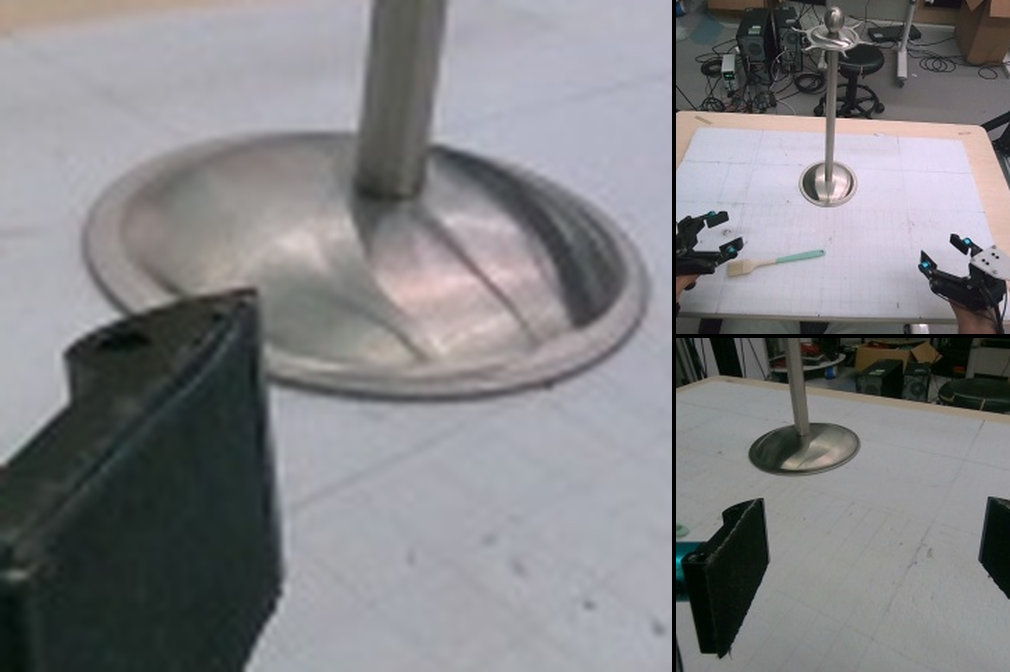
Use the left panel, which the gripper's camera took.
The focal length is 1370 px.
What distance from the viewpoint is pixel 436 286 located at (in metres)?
0.346

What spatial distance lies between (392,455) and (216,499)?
0.206 meters

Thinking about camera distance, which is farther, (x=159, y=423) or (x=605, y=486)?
(x=605, y=486)

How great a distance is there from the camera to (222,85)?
47.0cm

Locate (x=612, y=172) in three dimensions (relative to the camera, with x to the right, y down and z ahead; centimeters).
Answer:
(9.1, -5.3, 43.8)

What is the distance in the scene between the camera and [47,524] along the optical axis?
72 millimetres

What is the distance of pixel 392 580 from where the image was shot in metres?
0.264

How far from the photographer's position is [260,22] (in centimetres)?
52.7

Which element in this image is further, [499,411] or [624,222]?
[624,222]

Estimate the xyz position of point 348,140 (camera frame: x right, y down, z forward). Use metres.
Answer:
(0.005, -0.057, 0.408)

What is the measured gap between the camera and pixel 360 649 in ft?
0.814

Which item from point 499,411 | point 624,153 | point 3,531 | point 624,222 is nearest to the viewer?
point 3,531

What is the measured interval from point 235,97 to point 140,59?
0.040 metres

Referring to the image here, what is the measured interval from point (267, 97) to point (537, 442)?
0.655 ft

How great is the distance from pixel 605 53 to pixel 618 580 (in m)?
0.323

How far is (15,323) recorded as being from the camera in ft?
1.091

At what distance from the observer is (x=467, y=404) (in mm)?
316

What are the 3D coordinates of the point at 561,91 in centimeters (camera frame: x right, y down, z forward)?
(8.5, -9.1, 50.1)

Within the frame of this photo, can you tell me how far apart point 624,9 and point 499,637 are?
0.415 metres

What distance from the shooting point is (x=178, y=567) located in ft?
0.285

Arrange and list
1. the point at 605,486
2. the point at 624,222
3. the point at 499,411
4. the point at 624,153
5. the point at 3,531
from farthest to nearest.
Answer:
the point at 624,153
the point at 624,222
the point at 499,411
the point at 605,486
the point at 3,531

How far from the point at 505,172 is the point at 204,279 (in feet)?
0.380

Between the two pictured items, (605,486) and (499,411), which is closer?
(605,486)
